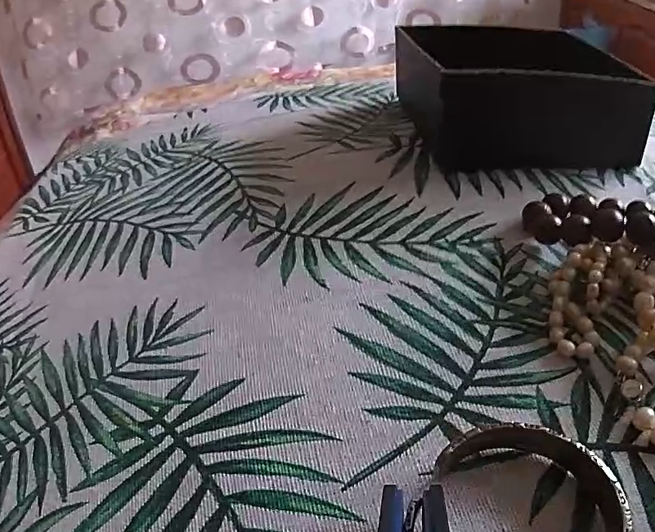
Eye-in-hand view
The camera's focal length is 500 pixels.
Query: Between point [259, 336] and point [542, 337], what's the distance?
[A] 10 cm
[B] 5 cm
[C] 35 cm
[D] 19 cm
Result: [A]
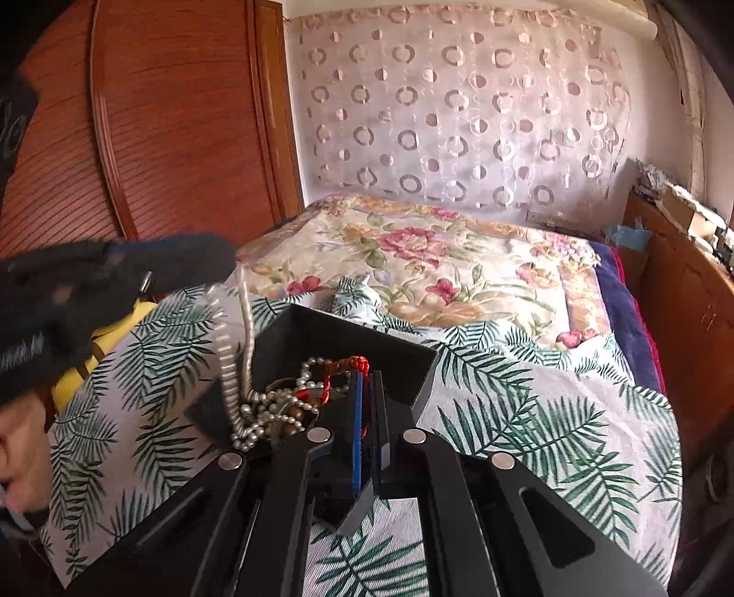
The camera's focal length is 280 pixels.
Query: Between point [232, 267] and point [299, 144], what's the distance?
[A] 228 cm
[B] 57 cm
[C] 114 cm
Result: [A]
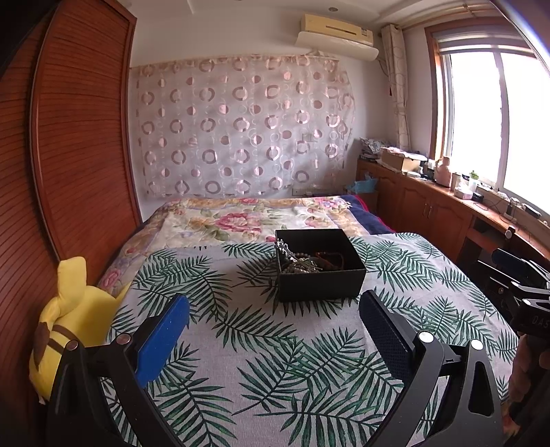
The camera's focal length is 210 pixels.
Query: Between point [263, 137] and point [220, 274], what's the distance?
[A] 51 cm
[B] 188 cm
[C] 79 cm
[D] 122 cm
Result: [B]
